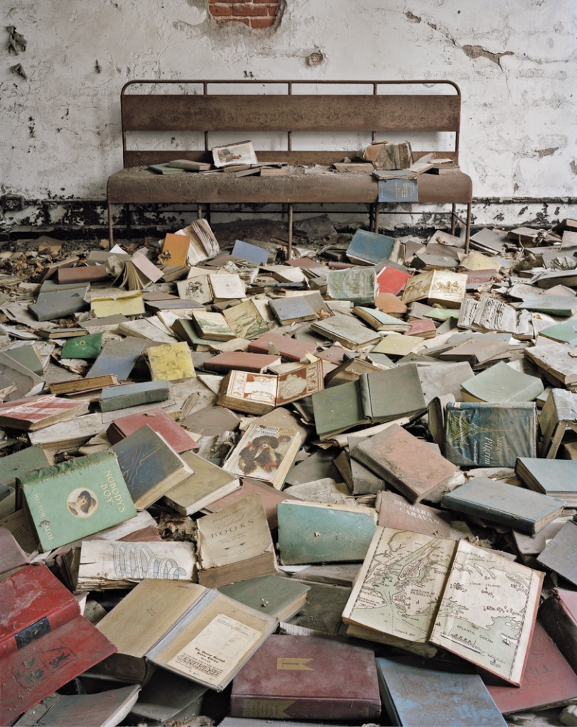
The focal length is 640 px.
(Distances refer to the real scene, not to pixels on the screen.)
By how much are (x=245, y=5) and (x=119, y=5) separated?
1159 millimetres

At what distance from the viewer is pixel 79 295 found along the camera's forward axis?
4.38m

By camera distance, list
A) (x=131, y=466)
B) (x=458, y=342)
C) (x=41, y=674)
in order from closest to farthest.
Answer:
1. (x=41, y=674)
2. (x=131, y=466)
3. (x=458, y=342)

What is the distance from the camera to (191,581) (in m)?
1.78

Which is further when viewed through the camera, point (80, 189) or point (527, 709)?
point (80, 189)

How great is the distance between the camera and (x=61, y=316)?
13.8 feet

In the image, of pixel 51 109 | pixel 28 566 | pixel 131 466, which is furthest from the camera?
pixel 51 109

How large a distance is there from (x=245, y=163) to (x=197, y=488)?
14.1 feet

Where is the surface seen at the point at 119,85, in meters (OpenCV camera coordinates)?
(-1.61, -2.65, 6.04)

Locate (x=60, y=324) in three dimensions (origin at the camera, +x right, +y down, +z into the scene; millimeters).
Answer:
(-1461, -253, 4074)

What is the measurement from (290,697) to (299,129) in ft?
18.1

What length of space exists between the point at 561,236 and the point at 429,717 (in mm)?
5609

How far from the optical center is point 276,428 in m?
2.54

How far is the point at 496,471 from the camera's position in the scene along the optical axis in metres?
2.36

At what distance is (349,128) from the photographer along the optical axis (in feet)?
19.9

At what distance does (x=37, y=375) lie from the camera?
317 centimetres

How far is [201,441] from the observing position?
8.56 ft

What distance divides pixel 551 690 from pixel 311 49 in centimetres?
589

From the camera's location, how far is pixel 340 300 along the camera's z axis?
431 centimetres

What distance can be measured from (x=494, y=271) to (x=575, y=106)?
239 cm

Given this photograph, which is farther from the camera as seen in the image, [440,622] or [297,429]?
[297,429]

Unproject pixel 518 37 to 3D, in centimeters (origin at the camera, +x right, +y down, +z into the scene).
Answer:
(218, -309, 602)

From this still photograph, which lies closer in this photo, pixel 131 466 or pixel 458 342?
pixel 131 466
